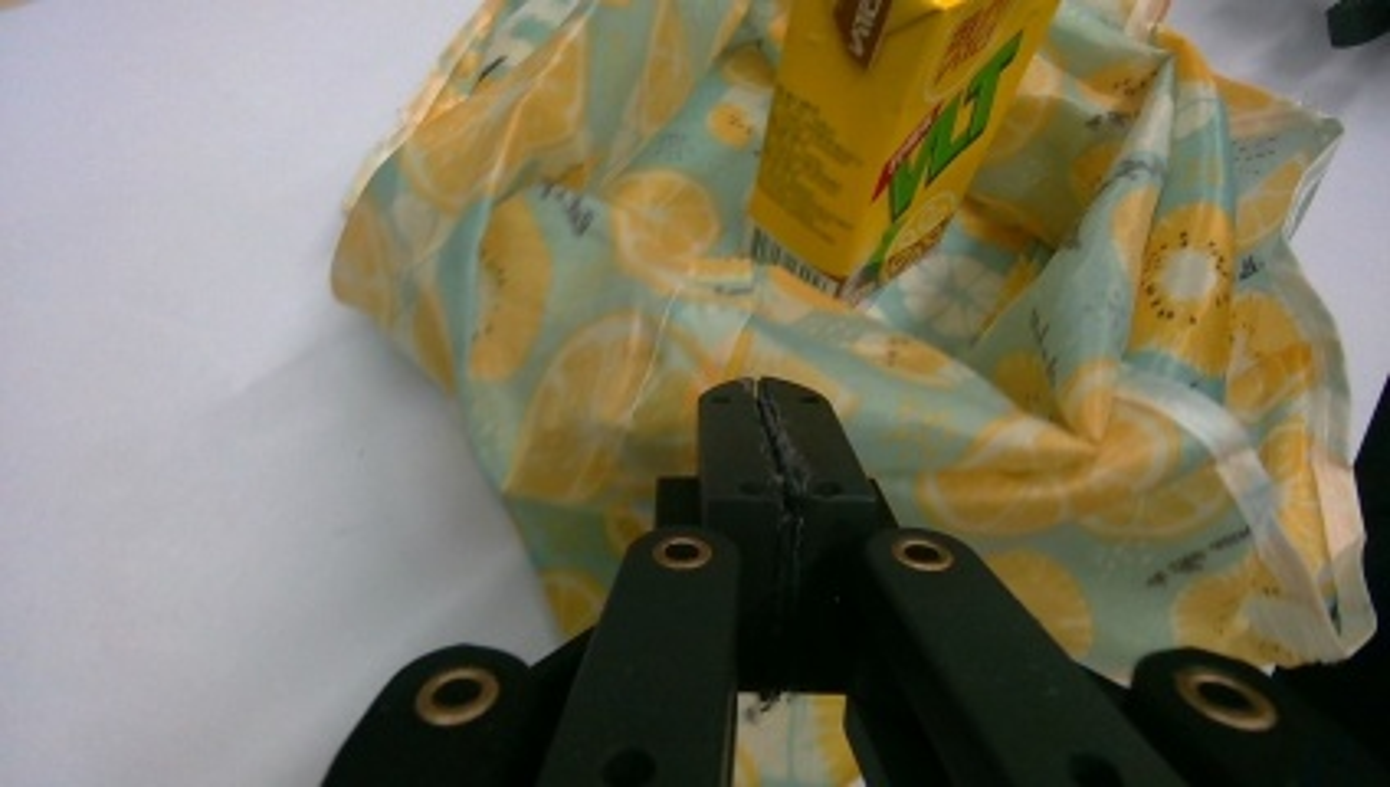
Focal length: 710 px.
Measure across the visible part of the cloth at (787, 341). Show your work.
Actual span ≈ 24.1 cm
Endpoints: (401, 341), (1339, 341)
Span in pixels = 1339 − 401 = 938 px
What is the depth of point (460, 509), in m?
0.190
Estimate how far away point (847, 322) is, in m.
0.142
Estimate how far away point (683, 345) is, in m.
0.124
